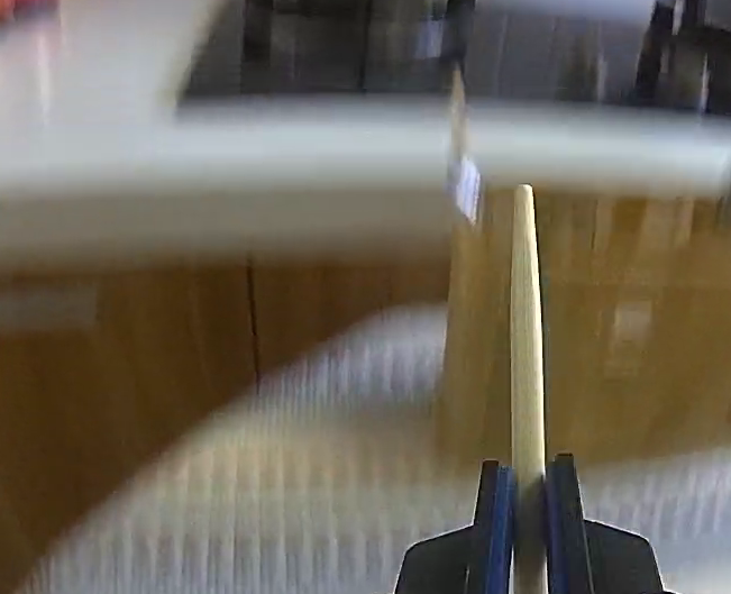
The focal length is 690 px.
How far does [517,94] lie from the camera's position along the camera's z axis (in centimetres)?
50.8

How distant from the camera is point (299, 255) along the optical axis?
0.425 meters

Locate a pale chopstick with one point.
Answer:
(524, 332)

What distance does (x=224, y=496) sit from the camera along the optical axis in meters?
0.343

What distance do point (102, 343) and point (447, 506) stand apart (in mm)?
258

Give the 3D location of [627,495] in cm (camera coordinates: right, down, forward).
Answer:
(13.7, 10.8, 34.0)

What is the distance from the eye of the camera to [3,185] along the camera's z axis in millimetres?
365

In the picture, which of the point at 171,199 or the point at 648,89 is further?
the point at 648,89

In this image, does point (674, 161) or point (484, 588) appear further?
point (674, 161)

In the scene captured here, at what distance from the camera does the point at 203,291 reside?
436 millimetres

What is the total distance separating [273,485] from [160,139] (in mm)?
217

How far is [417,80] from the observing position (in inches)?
20.25

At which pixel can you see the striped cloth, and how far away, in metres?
[309, 501], 0.343 metres

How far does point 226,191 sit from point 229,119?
3.16 inches

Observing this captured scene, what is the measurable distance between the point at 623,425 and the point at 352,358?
0.559 ft

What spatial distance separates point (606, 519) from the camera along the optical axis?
329 mm

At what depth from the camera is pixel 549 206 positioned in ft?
1.059

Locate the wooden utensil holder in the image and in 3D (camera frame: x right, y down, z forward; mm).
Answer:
(646,332), at (124, 16, 287)

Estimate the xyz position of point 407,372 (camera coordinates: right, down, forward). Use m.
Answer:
(0.025, 0.045, 0.416)
